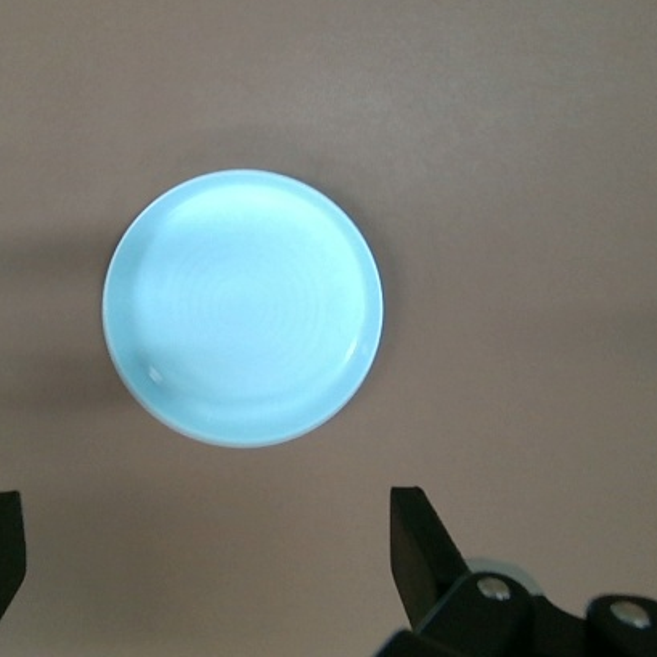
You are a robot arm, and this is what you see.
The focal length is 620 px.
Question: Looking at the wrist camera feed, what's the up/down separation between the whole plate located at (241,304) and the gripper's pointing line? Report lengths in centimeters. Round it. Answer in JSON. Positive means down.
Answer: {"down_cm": -1}

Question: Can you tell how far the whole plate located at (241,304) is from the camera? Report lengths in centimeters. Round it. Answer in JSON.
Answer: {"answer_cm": 42}

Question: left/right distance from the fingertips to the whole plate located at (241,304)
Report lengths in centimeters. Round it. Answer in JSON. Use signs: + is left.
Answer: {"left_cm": -1}

